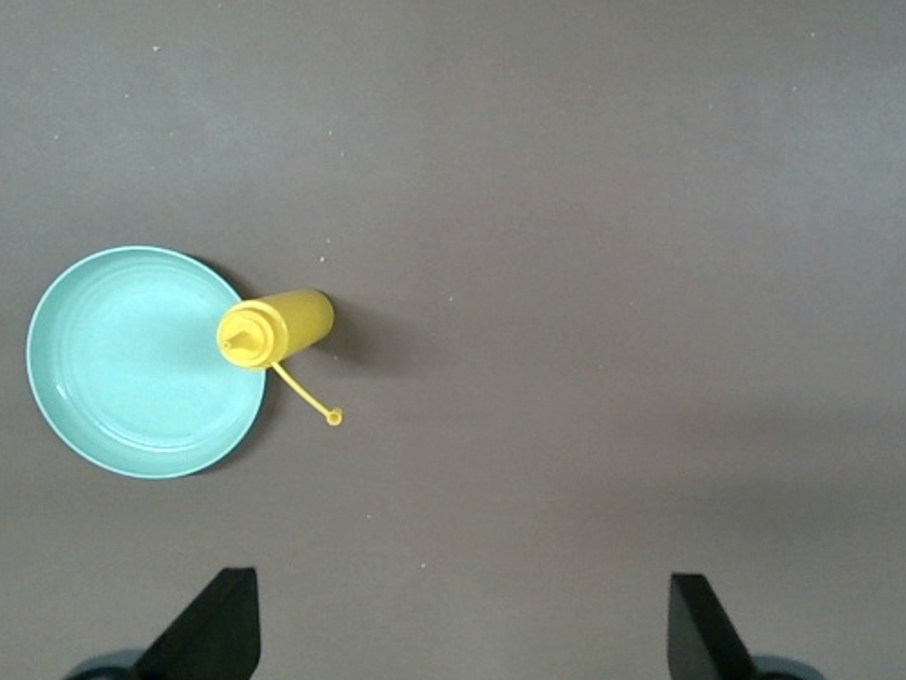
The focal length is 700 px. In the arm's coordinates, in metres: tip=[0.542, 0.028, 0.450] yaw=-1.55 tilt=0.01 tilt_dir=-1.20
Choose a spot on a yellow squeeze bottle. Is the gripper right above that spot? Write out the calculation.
Yellow squeeze bottle: at (268, 330)
Spot straight below the gripper: (492, 345)
Error right in the picture ~ -0.142 m
Error up in the picture ~ 0.031 m
Picture right, in the arm's axes = (cos(yaw), sin(yaw)) = (cos(-1.55), sin(-1.55)) = (0.021, -1.000)
Picture up, in the arm's axes = (-sin(yaw), cos(yaw)) = (1.000, 0.021)
Move = error right * picture right + error up * picture up = -0.142 * (0.021, -1.000) + 0.031 * (1.000, 0.021) = (0.028, 0.143) m
New position = tip + move = (0.542, 0.028) + (0.028, 0.143) = (0.570, 0.171) m
Length of the move = sqrt(0.028**2 + 0.143**2) = 0.146 m
Lined up (within 0.02 m)? 0.146 >= 0.02, so no
